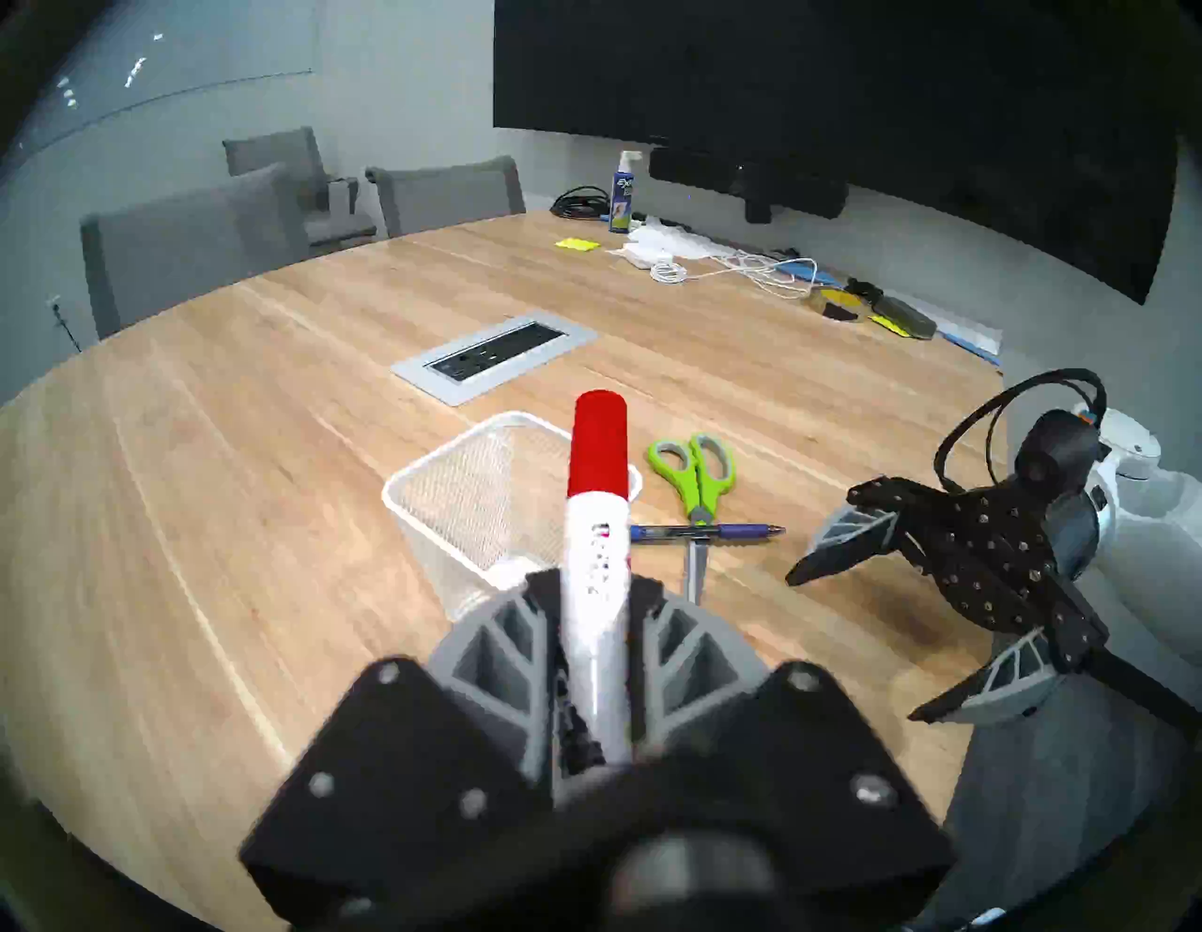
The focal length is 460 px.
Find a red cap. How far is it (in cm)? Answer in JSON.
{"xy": [598, 431], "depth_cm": 12.8}
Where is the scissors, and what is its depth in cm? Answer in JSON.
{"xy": [695, 483], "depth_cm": 38.1}
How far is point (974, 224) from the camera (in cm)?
79.8
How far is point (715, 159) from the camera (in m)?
0.951
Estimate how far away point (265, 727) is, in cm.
21.1
